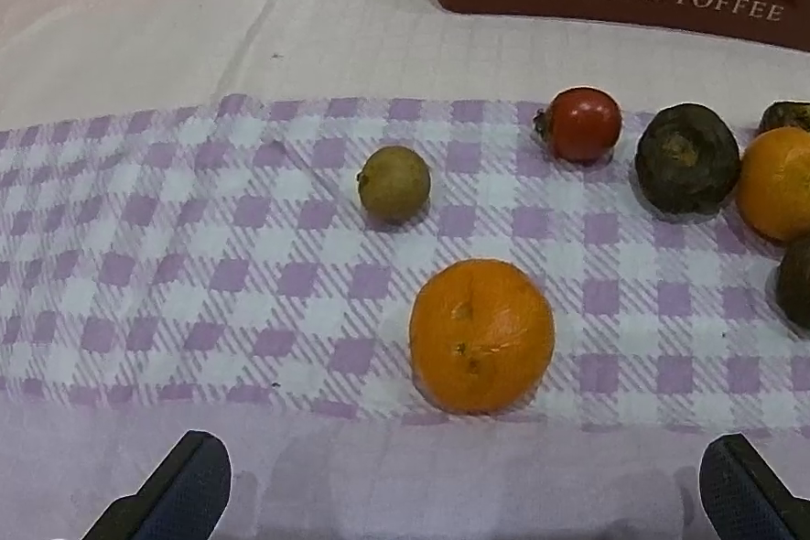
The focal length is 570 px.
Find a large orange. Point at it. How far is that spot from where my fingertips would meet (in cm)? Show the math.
Where the fingertips would meet: pixel (462, 417), depth ≈ 13.1 cm
Large orange: pixel (479, 318), depth ≈ 14.5 cm
Forward = object depth − fingertip depth = 14.5 − 13.1 = 1.4 cm
Right of the fingertips ≈ 0.4 cm
Down from the fingertips ≈ -2.2 cm
Total distance = √(forward² + right² + down²) = √(1.4² + 0.4² + (-2.2)²) = 2.6 cm
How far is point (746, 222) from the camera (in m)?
0.20
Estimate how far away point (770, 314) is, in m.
0.18
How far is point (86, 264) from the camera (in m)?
0.19
